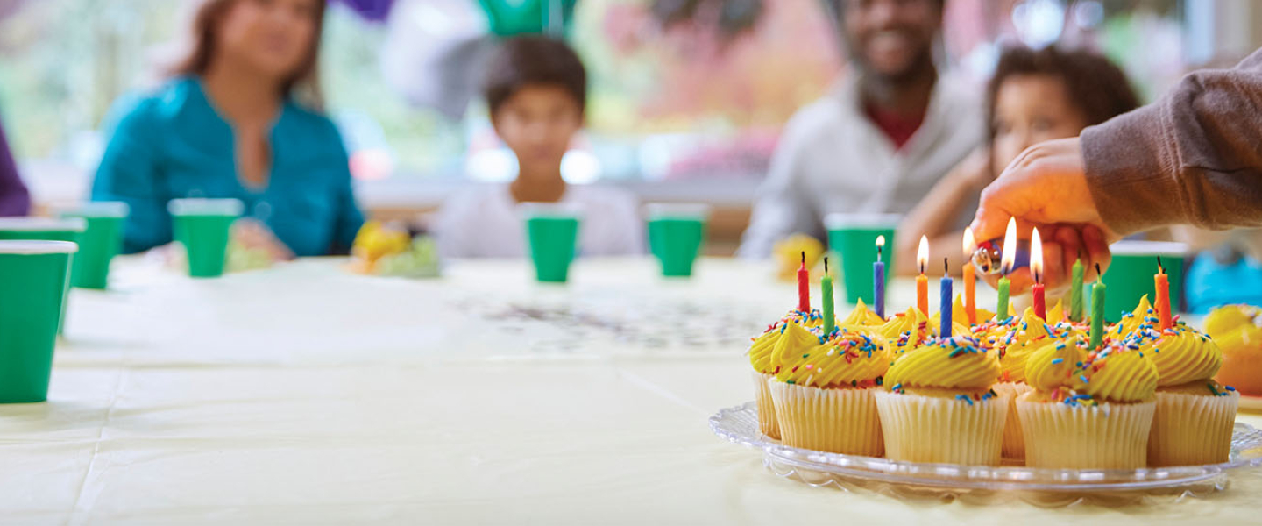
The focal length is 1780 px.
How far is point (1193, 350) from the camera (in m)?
0.90
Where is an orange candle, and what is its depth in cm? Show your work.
Position in the image: (969, 278)
Edges: (968, 229), (971, 324)
Size in pixels = √((971 − 968)² + (324 − 229)²) = 95 px
Real size ≈ 5.3 cm
Distance from the camera = focal length × real size ÷ size in pixels = 1780 × 5.3 ÷ 95 = 99.3 cm
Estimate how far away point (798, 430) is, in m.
0.91
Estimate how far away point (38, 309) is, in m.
1.07
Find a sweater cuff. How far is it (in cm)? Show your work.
Position in the image: (1132, 172)
Edges: (1118, 117), (1146, 229)
Size in pixels = √((1146 − 1118)² + (229 − 117)²) = 115 px
Real size ≈ 6.8 cm
Distance from the camera = focal length × real size ÷ size in pixels = 1780 × 6.8 ÷ 115 = 105.3 cm
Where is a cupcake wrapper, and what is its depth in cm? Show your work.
Position in the image: (1086, 434)
Edges: (1021, 429), (1147, 437)
Size in pixels = √((1147 − 1021)² + (437 − 429)²) = 126 px
Real size ≈ 6.1 cm
Distance from the camera = focal length × real size ÷ size in pixels = 1780 × 6.1 ÷ 126 = 86.2 cm
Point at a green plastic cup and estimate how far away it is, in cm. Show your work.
Position in the image: (861, 249)
Edges: (861, 213), (865, 302)
Size in pixels = √((865 − 861)² + (302 − 213)²) = 89 px
Real size ≈ 8.6 cm
Distance from the camera = focal length × real size ÷ size in pixels = 1780 × 8.6 ÷ 89 = 172.0 cm
